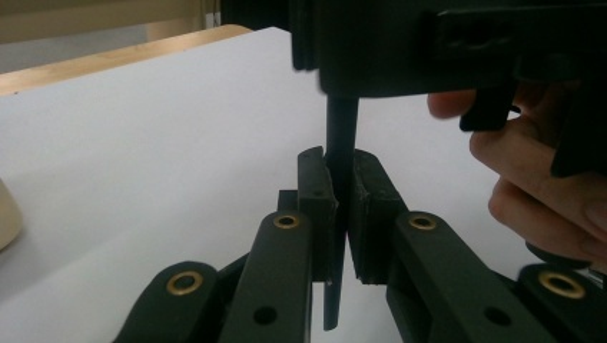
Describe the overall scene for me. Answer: A black two-jaw gripper is closed around a thin dark rod over a white surface. A black device fills the top right, with a person's fingers around part of it. Part of a rounded cream object shows at the left edge, and there's a wooden edge in the background.
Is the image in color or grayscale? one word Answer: Color
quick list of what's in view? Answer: gripper jaws, thin dark rod, black device, hand, white surface, rounded cream object
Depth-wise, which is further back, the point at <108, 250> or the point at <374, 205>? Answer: the point at <108, 250>
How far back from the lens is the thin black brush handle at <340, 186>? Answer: 9.5cm
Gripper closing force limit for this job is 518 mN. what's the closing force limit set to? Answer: The closing force limit is 518 mN.
